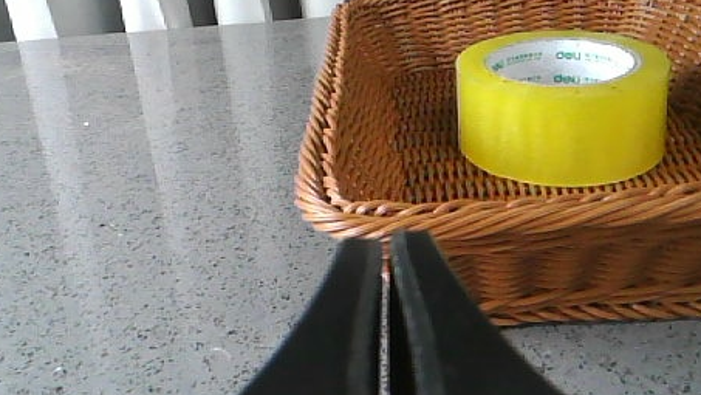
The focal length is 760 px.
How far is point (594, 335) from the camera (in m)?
0.295
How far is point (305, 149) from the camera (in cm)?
32.0
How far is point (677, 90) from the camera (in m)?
0.468
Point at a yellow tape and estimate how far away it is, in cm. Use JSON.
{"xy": [559, 107], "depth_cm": 36.2}
